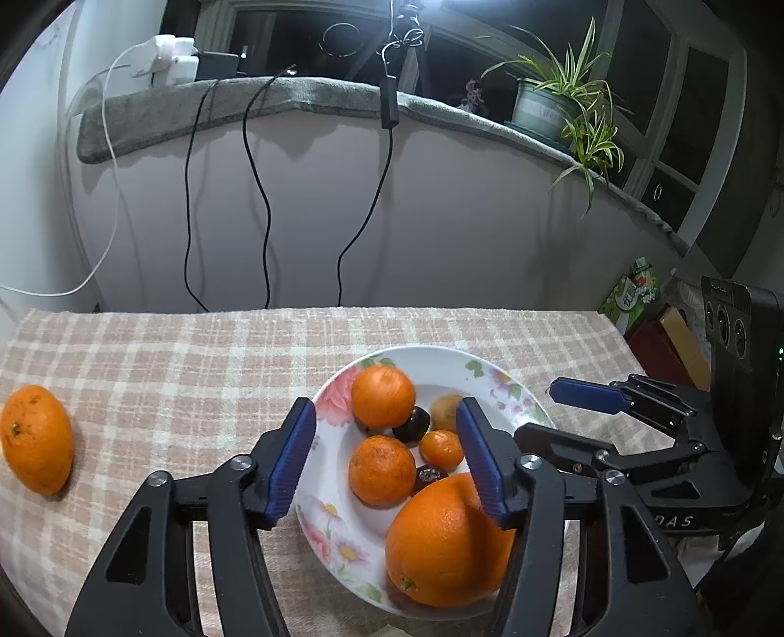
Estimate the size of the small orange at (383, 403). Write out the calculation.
Actual size ~ 3.6 cm
Edge pixels: (383, 364), (383, 428)
Size in pixels = 428 - 364 = 64 px
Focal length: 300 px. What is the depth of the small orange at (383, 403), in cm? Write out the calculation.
Depth = focal length * actual size / size in pixels = 300 * 3.6 / 64 = 16.9 cm
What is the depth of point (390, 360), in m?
0.202
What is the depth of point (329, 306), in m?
0.494
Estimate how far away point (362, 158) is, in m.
0.334
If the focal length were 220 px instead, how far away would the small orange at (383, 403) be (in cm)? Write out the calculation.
Depth = focal length * actual size / size in pixels = 220 * 3.6 / 64 = 12.4 cm
